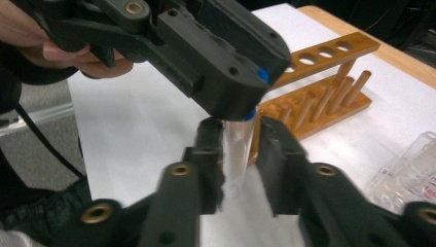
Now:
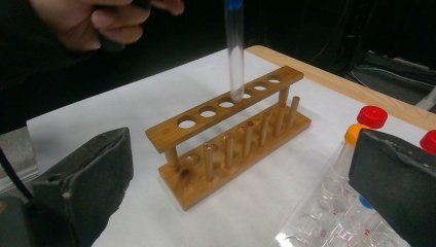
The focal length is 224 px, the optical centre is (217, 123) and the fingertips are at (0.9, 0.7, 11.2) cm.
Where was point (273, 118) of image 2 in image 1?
[334, 93]
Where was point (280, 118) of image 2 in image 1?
[342, 94]
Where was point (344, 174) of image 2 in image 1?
[428, 172]
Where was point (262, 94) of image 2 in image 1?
[327, 62]
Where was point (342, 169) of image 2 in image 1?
[428, 166]
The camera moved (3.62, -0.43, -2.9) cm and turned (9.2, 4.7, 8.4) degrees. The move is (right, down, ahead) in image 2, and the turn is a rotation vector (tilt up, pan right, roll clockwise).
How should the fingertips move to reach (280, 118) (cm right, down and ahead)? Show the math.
In image 1: (342, 94)
Lens distortion: small
Corrected for the turn = (342, 94) rotated by (-9.2, -4.7, -8.4) degrees = (315, 115)
Disparity in x = 315 - 280 = 35 px
Pixels from centre = 315 - 217 = 98 px
Depth = (focal length × move right - pixels from centre × move ahead) / disparity = (224 × 3.62 - 98 × (-2.9)) / 35 = (810.88 - (-284.2)) / 35 = 1095.08 / 35 = 31.3 cm
Right of the camera = (x - centre x) × depth / focal length = (280 - 217) × 31.3 / 224 = 8.8 cm
Down from the camera = (y - centre y) × depth / focal length = (118 - 123) × 31.3 / 224 = -0.7 cm
From the fingertips = (right, down, depth) - fingertips = (8.8, -0.7, 31.3) - (0.9, 0.7, 11.2) = (7.9, -1.4, 20.1) cm
Between the fingers? no
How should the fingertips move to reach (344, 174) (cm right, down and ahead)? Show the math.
In image 1: (428, 172)
Lens distortion: small
Corrected for the turn = (428, 172) rotated by (-9.2, -4.7, -8.4) degrees = (410, 177)
Disparity in x = 410 - 344 = 66 px
Pixels from centre = 410 - 217 = 193 px
Depth = (focal length × move right - pixels from centre × move ahead) / disparity = (224 × 3.62 - 193 × (-2.9)) / 66 = (810.88 - (-559.7)) / 66 = 1370.58 / 66 = 20.8 cm
Right of the camera = (x - centre x) × depth / focal length = (344 - 217) × 20.8 / 224 = 11.8 cm
Down from the camera = (y - centre y) × depth / focal length = (174 - 123) × 20.8 / 224 = 4.7 cm
From the fingertips = (right, down, depth) - fingertips = (11.8, 4.7, 20.8) - (0.9, 0.7, 11.2) = (10.9, 4.0, 9.6) cm
Between the fingers? no
